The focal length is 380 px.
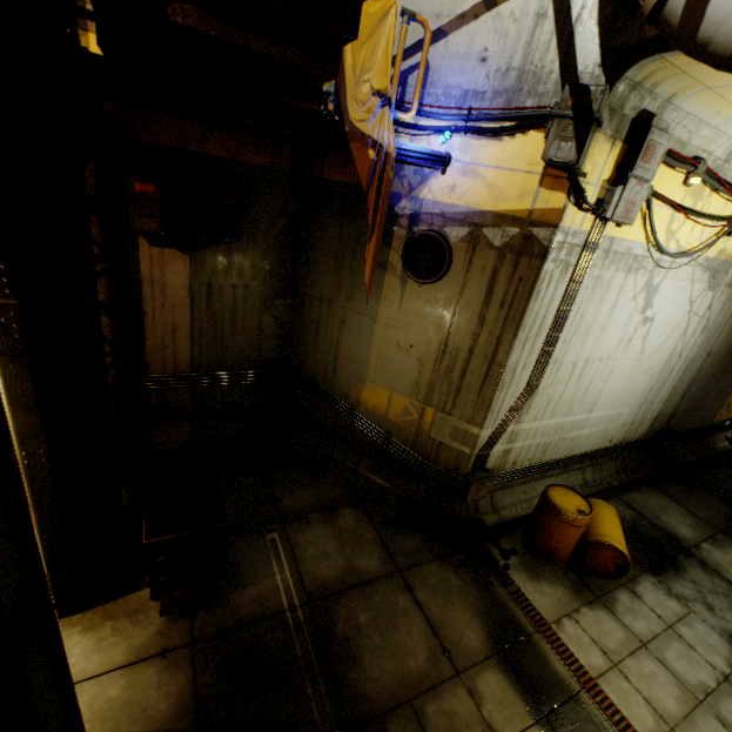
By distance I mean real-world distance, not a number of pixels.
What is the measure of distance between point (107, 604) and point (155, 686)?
1.27m

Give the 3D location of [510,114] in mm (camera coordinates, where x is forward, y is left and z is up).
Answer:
(4820, -1861, 3238)

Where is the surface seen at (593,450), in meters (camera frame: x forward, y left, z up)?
(8.62, -5.23, -1.94)

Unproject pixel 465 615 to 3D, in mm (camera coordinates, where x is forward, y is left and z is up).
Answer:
(5555, -1473, -3668)

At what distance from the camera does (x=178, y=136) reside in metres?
5.59

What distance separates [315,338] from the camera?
752cm

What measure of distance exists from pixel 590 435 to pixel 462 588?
455 cm

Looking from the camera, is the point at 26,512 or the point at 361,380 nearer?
the point at 26,512

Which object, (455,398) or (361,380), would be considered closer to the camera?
(455,398)

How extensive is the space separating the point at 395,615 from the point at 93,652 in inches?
146

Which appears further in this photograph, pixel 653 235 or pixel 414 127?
pixel 653 235

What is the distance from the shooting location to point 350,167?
6.13 meters

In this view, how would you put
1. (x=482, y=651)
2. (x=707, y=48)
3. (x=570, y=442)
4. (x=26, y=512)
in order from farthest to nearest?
(x=570, y=442) → (x=482, y=651) → (x=707, y=48) → (x=26, y=512)

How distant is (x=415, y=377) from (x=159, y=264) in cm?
473

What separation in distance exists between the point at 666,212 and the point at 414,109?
4263 mm

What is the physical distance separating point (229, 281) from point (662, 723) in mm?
8913

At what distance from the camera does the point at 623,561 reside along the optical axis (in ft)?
20.7

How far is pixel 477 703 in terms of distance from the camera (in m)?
4.59

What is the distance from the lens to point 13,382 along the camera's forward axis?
10.7 feet

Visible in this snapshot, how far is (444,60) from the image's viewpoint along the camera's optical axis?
200 inches

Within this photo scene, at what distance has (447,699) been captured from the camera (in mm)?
4561

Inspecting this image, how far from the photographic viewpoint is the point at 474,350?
19.8 feet

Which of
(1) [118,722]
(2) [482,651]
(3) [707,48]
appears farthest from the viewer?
(2) [482,651]
